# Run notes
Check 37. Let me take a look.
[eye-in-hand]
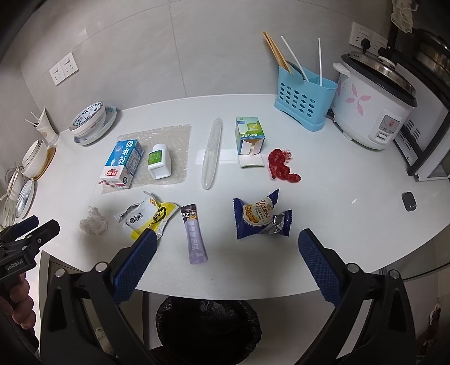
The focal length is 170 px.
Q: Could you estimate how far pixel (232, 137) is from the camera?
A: about 401 mm
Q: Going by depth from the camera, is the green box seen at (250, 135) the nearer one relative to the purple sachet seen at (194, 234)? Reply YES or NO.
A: NO
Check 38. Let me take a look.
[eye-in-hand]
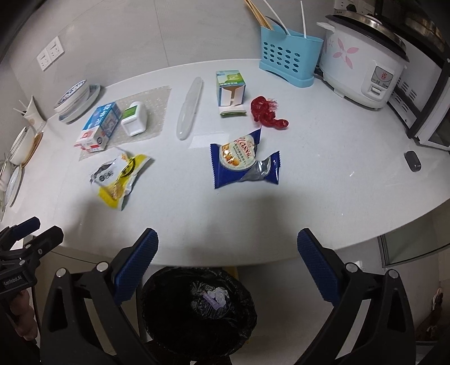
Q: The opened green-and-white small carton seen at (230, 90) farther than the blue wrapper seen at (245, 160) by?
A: about 65 mm
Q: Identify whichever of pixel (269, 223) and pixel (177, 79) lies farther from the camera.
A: pixel (177, 79)
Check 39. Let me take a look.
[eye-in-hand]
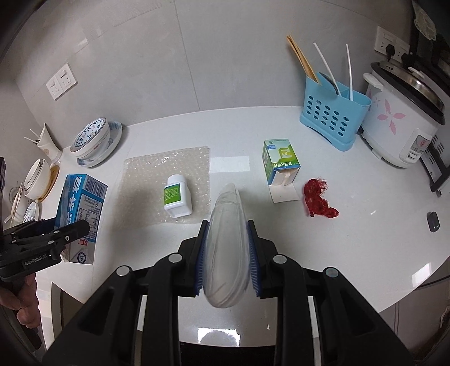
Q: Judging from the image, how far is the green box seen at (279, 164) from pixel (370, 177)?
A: about 235 mm
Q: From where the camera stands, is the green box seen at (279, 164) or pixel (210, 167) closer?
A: the green box seen at (279, 164)
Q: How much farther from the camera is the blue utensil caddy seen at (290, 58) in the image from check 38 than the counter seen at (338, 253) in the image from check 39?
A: 85 mm
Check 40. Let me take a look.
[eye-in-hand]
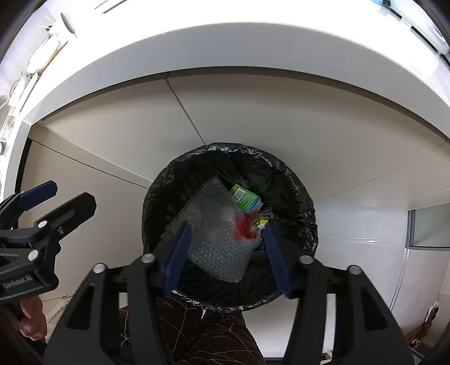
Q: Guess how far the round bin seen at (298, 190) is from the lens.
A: about 249 mm
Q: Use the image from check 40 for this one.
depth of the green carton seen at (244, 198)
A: about 416 mm
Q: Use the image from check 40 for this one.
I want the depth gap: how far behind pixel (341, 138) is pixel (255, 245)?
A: about 208 mm
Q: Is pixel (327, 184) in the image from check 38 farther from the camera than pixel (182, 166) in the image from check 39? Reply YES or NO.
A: NO
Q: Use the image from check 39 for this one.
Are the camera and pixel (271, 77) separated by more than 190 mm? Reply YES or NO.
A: YES
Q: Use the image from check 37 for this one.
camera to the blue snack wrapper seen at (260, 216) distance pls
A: about 260 mm
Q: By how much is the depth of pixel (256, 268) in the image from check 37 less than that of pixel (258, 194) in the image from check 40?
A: 167 mm
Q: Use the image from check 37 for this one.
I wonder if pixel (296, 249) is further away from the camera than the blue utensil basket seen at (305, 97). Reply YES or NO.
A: NO
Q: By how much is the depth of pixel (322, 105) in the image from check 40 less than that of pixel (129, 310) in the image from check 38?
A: 493 mm
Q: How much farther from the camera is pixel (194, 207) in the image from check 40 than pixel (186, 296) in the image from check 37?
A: 133 mm
